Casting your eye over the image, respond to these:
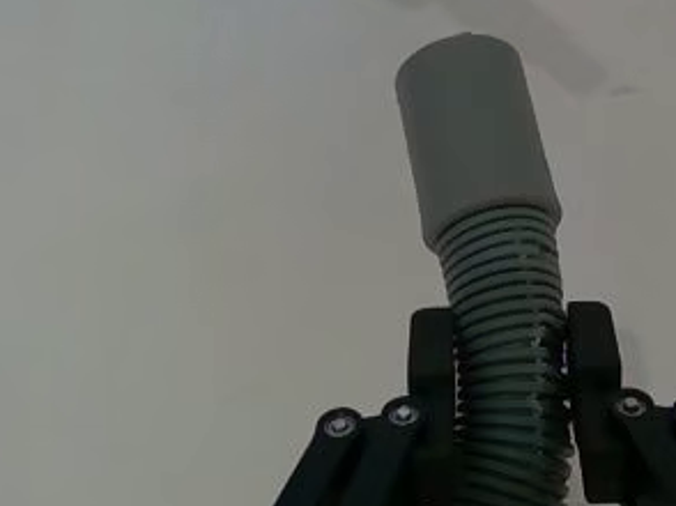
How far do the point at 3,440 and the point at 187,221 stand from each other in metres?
0.084

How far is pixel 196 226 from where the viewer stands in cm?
30.9

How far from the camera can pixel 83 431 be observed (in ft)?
0.887

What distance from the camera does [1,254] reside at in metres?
0.299

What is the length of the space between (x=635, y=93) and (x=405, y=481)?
10.09 inches

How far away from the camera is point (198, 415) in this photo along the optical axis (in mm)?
274

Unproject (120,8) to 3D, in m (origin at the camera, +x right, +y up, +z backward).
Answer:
(-0.084, 0.095, -0.357)

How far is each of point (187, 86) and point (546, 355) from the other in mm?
217

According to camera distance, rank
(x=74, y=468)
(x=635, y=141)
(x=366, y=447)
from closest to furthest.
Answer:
(x=366, y=447)
(x=74, y=468)
(x=635, y=141)

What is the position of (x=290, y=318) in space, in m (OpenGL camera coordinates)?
(-0.014, -0.020, -0.291)

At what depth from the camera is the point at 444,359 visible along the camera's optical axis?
0.520ft

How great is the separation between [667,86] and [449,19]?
96 millimetres

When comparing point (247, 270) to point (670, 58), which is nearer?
point (247, 270)

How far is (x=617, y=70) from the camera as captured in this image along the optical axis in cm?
36.1

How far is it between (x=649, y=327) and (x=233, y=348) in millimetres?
134

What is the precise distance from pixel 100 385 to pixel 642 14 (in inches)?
10.55

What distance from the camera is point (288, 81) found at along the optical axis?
0.345 metres

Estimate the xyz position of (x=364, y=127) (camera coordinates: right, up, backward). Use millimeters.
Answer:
(10, 47, -336)

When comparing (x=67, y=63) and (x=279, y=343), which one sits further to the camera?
(x=67, y=63)

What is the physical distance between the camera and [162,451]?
26.8 centimetres

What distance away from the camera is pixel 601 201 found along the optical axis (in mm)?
322

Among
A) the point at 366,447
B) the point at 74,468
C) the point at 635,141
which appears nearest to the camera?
the point at 366,447

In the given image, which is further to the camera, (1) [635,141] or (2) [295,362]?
(1) [635,141]
